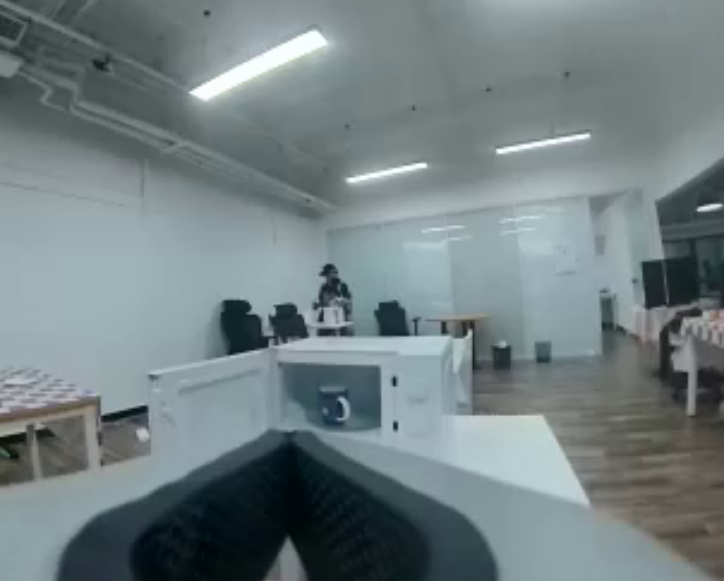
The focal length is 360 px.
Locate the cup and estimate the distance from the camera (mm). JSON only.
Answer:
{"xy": [336, 409], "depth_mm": 978}

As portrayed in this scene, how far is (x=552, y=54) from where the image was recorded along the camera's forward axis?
383.4 centimetres

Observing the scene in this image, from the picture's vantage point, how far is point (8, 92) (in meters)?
1.990

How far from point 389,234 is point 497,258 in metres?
1.916

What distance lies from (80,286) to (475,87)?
544.3 centimetres

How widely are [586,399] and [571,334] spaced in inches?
90.14

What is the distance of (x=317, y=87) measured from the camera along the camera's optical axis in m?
4.219

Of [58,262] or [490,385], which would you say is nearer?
[58,262]

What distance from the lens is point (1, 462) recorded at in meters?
1.767

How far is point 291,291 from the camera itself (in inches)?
238.64

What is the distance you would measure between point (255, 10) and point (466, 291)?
16.627 ft

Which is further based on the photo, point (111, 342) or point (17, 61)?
point (111, 342)

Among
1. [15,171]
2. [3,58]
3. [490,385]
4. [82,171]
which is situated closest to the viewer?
[3,58]

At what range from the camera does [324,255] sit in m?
7.074

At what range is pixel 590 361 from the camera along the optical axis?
5080mm

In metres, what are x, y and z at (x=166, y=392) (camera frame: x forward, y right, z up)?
(0.640, -0.376, -0.210)

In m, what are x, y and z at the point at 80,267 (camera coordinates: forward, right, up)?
(2.819, -2.676, 0.167)

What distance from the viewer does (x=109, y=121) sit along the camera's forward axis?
259.5 cm
